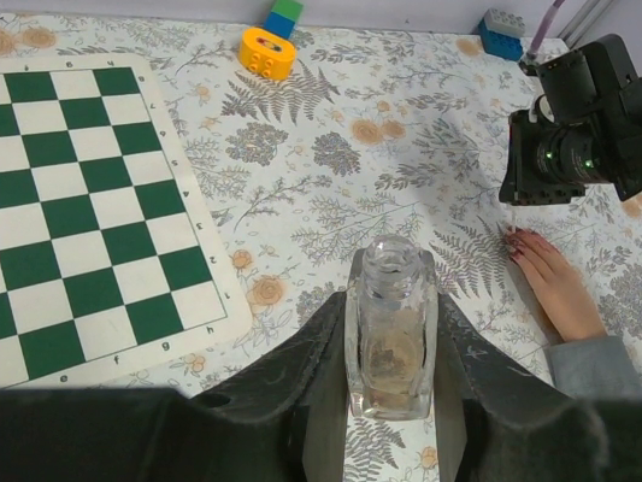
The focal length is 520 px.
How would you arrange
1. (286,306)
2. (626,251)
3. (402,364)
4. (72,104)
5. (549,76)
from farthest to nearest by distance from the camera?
(626,251), (72,104), (286,306), (549,76), (402,364)

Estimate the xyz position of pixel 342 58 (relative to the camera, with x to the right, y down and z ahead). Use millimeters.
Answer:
(30, -242, 689)

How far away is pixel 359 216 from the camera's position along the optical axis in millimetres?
568

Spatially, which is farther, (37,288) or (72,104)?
(72,104)

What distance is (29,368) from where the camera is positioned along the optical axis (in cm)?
41.3

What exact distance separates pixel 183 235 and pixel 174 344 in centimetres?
10.3

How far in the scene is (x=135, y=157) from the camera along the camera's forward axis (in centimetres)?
52.5

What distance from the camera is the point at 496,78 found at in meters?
0.776

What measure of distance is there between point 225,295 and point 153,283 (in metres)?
0.061

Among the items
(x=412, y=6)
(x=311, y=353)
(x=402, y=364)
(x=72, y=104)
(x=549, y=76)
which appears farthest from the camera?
(x=412, y=6)

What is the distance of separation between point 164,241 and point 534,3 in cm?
71.1

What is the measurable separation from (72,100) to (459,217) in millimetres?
425

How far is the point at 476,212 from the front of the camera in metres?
0.622

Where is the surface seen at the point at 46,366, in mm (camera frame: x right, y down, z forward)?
(-201, 94, 416)

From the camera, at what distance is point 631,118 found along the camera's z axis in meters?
0.381

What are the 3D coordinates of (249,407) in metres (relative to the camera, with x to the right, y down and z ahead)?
(-0.009, 0.022, 0.071)

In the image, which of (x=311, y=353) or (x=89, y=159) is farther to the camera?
(x=89, y=159)

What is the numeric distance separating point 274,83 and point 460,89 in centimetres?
28.0

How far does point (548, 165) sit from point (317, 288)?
253mm

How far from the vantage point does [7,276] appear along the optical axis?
441 millimetres

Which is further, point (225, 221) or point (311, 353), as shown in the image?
point (225, 221)

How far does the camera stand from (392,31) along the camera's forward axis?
0.753 m

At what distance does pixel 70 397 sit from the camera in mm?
37
